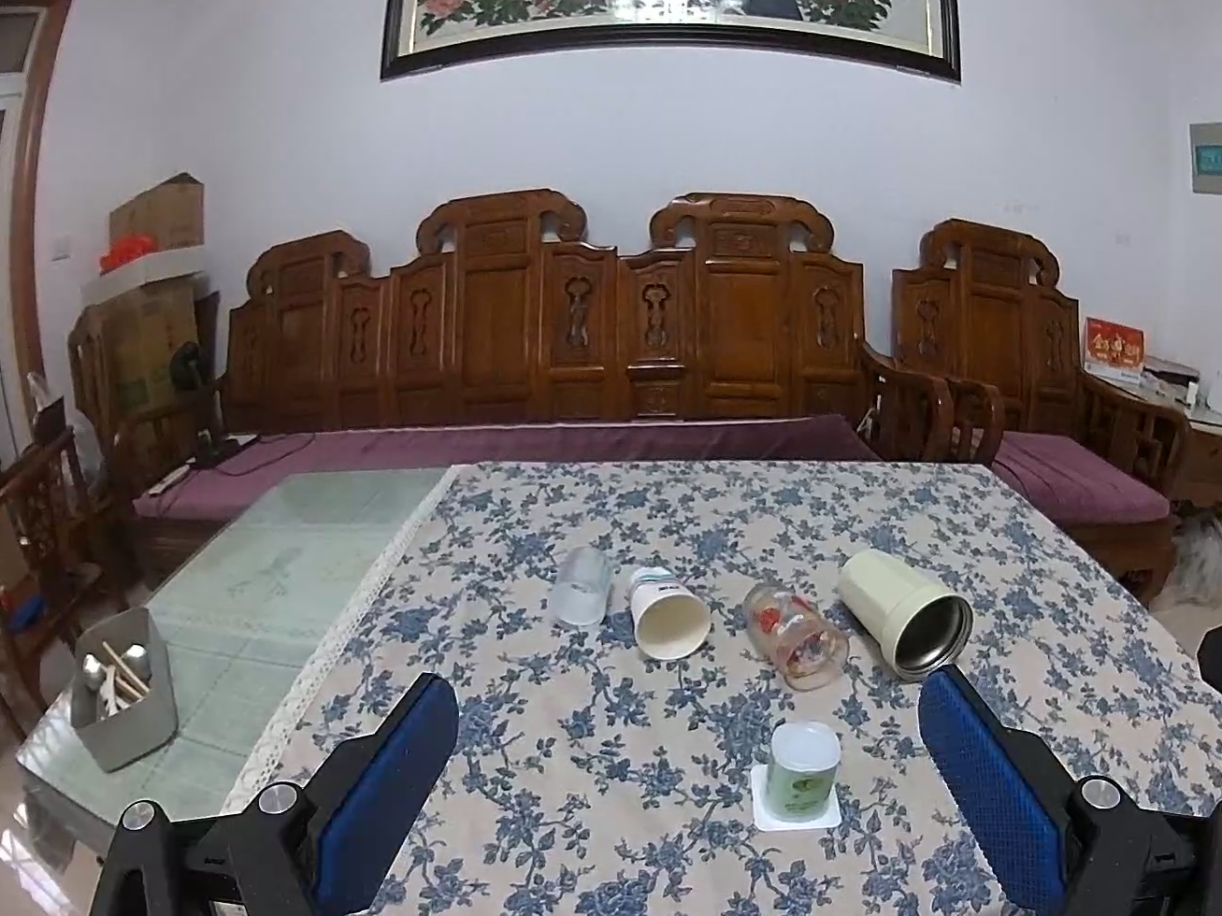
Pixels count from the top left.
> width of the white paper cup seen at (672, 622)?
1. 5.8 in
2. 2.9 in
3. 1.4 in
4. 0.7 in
2. 2.9 in
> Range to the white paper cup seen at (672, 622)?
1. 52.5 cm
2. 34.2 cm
1. 52.5 cm
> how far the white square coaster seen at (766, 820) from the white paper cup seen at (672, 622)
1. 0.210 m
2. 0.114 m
1. 0.210 m
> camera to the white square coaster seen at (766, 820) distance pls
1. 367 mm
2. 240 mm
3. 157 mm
1. 367 mm
